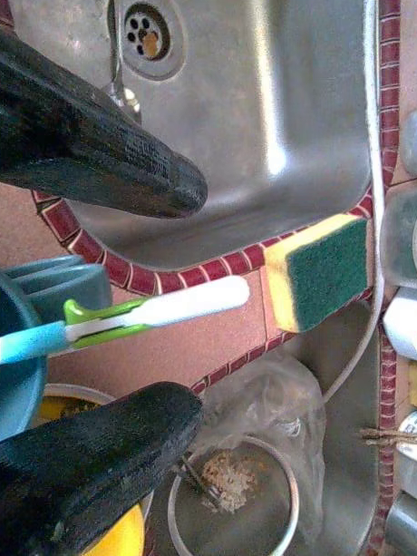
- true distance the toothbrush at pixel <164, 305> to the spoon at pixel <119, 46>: 34.5 cm
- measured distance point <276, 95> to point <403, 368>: 36.3 cm
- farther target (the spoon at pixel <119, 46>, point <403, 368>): point <403, 368>
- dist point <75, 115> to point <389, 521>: 63.6 cm
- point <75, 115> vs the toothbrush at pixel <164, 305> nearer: point <75, 115>
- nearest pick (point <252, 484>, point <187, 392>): point <187, 392>
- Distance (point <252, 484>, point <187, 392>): 48.1 cm
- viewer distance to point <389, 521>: 50.3 cm
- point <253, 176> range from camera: 43.2 cm
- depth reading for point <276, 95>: 41.8 cm
